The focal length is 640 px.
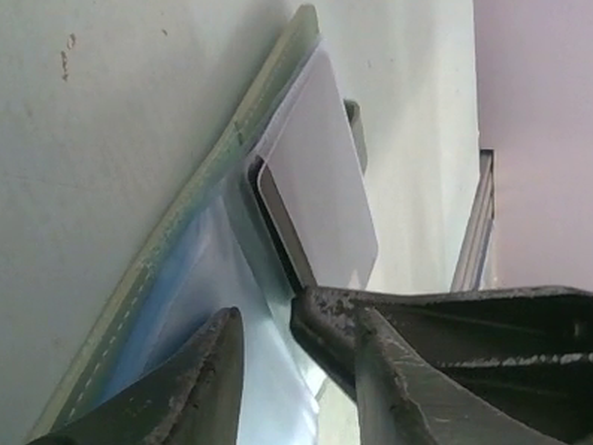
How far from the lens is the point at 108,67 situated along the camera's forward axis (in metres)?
0.12

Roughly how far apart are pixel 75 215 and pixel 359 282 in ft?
0.41

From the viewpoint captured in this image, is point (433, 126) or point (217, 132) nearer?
point (217, 132)

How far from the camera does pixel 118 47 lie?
0.394 ft

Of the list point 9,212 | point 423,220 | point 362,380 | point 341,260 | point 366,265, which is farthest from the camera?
point 423,220

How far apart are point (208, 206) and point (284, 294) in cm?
4.7

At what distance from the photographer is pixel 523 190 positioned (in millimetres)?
691

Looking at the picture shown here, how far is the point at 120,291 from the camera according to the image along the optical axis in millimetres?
121

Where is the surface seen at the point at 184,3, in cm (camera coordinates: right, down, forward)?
(-2.4, -4.7, 14.0)

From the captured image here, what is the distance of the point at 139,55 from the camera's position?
0.413 ft

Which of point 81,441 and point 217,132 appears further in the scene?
point 217,132

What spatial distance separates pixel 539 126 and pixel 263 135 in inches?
21.95

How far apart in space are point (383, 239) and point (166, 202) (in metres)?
0.18

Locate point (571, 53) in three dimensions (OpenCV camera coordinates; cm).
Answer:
(25.4, -15.7, 59.5)

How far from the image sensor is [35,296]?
0.337ft

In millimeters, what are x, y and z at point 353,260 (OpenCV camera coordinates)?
(19, 13, 213)

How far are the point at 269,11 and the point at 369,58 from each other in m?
0.10

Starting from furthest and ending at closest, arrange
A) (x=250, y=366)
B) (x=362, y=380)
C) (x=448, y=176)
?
(x=448, y=176) → (x=250, y=366) → (x=362, y=380)

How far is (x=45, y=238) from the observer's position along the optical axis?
0.343 feet

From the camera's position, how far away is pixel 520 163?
26.55 inches

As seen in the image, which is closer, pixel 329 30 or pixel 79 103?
pixel 79 103

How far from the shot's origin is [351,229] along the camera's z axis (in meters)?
0.21

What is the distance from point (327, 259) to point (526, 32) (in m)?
0.49
